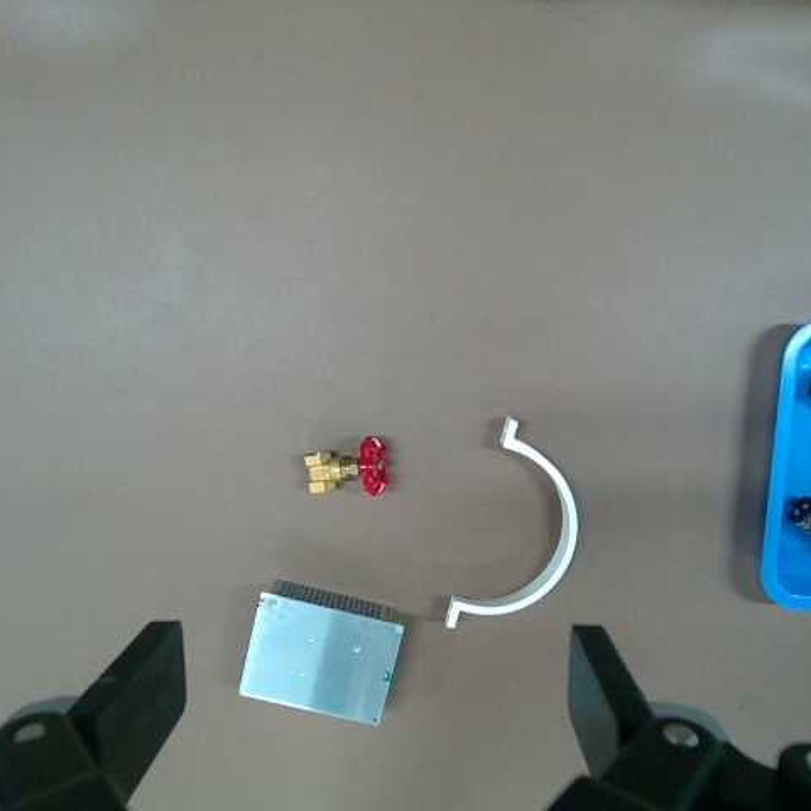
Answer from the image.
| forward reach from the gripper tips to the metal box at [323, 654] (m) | 0.400 |
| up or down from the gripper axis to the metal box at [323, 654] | down |
